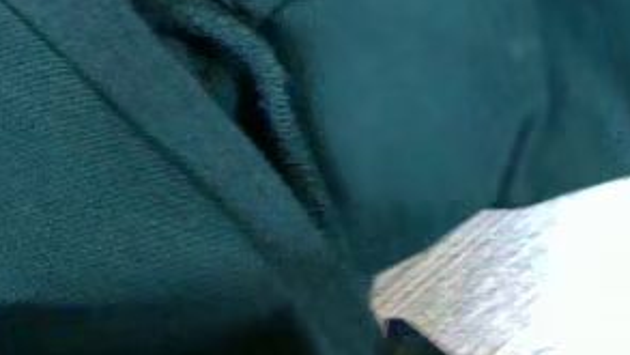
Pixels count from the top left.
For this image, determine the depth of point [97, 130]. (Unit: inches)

3.9 inches.

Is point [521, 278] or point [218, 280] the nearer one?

Point [218, 280].

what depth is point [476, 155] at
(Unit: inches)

6.4 inches.

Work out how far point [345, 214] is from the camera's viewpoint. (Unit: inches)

5.7 inches.

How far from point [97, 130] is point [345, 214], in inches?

2.4 inches.

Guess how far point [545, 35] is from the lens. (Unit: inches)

6.8 inches.

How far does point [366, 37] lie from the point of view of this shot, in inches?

5.8 inches.

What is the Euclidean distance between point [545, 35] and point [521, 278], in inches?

2.3 inches.

